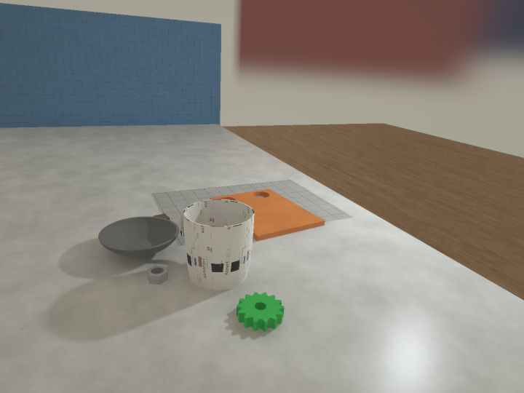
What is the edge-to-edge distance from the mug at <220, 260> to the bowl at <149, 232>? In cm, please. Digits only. 0.8
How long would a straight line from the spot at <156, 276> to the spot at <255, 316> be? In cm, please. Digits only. 15.5
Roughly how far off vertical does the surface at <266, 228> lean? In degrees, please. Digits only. 90
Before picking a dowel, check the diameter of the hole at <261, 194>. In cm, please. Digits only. 3.9
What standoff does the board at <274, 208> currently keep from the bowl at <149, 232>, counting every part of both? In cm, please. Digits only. 12.5
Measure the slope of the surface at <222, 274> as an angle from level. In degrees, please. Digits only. 84
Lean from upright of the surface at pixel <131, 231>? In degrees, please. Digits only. 53
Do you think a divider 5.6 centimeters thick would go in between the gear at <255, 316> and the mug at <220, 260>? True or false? false
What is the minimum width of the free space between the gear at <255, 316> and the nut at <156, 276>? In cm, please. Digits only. 11.6
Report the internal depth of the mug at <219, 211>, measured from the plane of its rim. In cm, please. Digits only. 9.5
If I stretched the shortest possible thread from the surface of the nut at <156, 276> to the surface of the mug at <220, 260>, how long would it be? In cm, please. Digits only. 2.8
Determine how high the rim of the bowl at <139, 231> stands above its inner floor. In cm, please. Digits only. 2.7
